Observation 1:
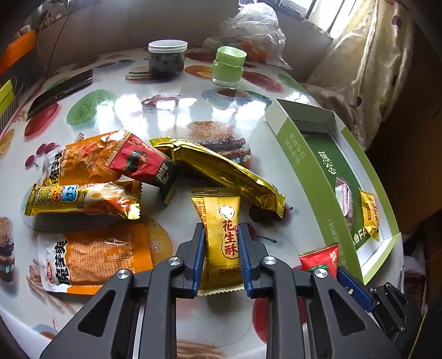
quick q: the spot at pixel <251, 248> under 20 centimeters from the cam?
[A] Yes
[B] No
A

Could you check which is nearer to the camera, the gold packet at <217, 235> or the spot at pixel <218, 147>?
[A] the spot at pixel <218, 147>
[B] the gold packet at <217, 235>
B

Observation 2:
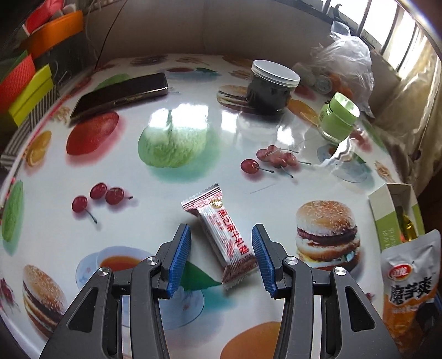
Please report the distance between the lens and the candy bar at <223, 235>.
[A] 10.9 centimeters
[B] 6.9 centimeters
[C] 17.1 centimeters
A

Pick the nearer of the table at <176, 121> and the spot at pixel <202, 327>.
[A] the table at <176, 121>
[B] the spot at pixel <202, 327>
B

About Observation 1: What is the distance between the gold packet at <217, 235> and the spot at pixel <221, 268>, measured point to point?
2.3 centimeters

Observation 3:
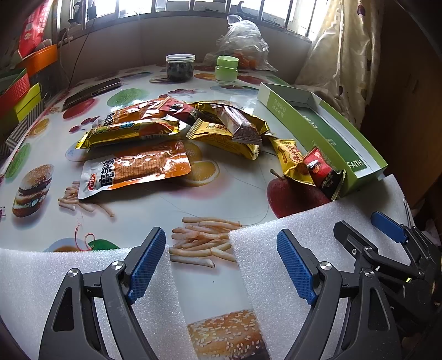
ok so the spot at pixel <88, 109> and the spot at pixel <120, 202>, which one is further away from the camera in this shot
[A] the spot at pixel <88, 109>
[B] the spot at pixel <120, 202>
A

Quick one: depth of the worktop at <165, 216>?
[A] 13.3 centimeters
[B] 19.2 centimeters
A

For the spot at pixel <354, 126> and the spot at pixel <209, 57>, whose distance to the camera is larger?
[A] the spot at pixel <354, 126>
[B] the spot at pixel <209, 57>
A

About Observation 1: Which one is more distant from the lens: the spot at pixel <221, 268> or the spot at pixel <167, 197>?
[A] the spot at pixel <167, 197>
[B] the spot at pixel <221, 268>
A

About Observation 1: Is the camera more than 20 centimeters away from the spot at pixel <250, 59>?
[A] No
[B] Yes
B

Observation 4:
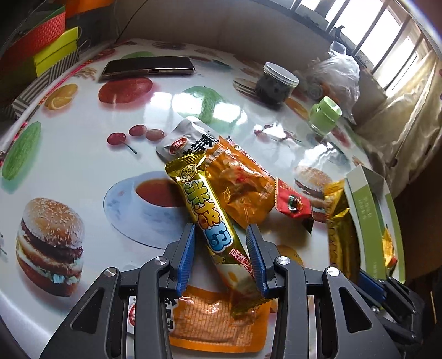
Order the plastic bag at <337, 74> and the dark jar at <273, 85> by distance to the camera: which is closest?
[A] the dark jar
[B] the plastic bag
A

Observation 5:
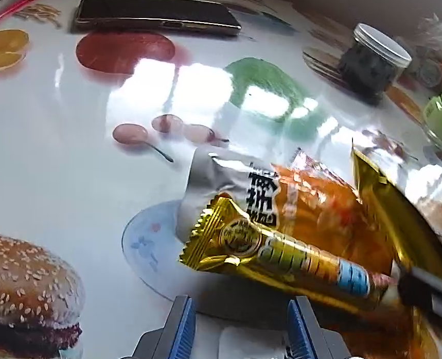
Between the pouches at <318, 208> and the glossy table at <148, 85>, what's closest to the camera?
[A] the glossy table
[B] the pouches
B

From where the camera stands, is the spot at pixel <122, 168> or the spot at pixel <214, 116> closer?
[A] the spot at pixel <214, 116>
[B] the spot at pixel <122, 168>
B

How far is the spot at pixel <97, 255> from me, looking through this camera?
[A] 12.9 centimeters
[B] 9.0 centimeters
A

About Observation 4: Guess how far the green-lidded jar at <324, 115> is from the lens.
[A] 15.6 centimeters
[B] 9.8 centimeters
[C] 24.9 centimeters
C

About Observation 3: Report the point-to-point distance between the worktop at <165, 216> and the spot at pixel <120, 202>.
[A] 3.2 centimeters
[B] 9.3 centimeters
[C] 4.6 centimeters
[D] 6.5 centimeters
C

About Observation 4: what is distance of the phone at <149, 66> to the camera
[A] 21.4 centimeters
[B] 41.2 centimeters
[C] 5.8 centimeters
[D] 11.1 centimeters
A

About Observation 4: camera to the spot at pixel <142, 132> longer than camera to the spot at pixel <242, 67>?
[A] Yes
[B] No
B

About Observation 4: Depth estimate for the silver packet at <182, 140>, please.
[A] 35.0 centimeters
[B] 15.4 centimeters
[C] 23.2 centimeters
B

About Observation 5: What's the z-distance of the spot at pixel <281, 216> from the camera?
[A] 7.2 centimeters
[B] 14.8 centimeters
B

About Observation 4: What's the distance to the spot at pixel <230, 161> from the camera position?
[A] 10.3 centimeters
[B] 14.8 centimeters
B

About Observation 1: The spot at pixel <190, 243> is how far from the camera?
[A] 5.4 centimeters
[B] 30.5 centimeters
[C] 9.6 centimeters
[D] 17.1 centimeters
C

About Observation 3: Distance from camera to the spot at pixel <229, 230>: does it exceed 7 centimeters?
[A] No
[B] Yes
B

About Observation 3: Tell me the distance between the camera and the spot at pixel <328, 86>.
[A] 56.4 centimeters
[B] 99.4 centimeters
A

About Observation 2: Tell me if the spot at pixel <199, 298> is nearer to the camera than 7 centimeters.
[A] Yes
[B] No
B

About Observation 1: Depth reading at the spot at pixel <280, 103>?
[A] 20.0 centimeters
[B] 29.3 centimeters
A

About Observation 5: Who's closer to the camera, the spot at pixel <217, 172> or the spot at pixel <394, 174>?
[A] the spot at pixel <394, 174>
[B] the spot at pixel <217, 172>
B

